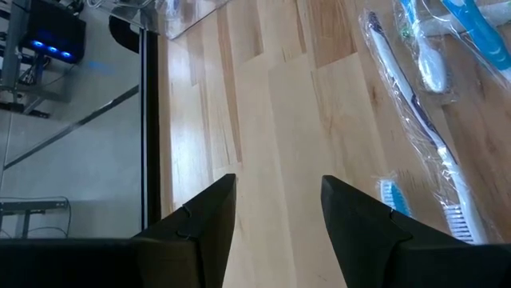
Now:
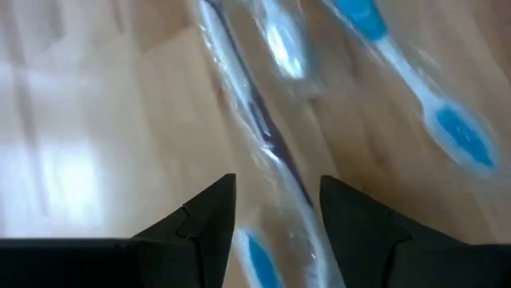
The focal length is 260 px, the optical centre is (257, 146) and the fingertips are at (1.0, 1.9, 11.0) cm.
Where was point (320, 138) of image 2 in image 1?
[447, 131]
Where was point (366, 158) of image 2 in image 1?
[483, 148]
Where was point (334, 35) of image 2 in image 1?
[468, 66]
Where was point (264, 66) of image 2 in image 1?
[413, 81]
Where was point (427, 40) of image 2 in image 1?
out of view
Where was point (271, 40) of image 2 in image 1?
[421, 65]
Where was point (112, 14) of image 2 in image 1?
[298, 41]
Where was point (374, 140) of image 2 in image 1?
[489, 135]
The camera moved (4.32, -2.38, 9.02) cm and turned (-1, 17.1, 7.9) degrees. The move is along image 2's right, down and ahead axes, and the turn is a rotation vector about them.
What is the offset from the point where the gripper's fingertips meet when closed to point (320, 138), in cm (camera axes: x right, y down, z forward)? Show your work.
Match in image 1: (447, 131)
Lens distortion: small
Corrected for the turn = (447, 131) rotated by (1, -17.1, -7.9) degrees = (344, 112)
Disparity in y = 112 - 138 = -26 px
Pixels from centre = 112 - 146 = -34 px
Depth = (focal length * move down - pixels from centre * move ahead) / disparity = (260 * (-2.38) - (-34) * 9.02) / (-26) = (-618.8 - (-306.68)) / (-26) = -312.12 / (-26) = 12.0 cm
Right of the camera = (x - centre x) * depth / focal length = (320 - 257) * 12.0 / 260 = 2.9 cm
Down from the camera = (y - centre y) * depth / focal length = (138 - 146) * 12.0 / 260 = -0.4 cm
From the fingertips = (right, down, depth) - fingertips = (2.9, -0.4, 12.0) - (1.0, 1.9, 11.0) = (1.9, -2.3, 1.0) cm
Between the fingers? no
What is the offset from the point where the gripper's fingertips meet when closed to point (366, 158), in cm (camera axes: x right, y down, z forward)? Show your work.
Match in image 1: (483, 148)
Lens distortion: small
Corrected for the turn = (483, 148) rotated by (1, -17.1, -7.9) degrees = (371, 123)
Disparity in y = 123 - 158 = -35 px
Pixels from centre = 123 - 146 = -23 px
Depth = (focal length * move down - pixels from centre * move ahead) / disparity = (260 * (-2.38) - (-23) * 9.02) / (-35) = (-618.8 - (-207.46)) / (-35) = -411.34 / (-35) = 11.8 cm
Right of the camera = (x - centre x) * depth / focal length = (366 - 257) * 11.8 / 260 = 4.9 cm
Down from the camera = (y - centre y) * depth / focal length = (158 - 146) * 11.8 / 260 = 0.5 cm
From the fingertips = (right, down, depth) - fingertips = (4.9, 0.5, 11.8) - (1.0, 1.9, 11.0) = (3.9, -1.4, 0.8) cm
Between the fingers? maybe
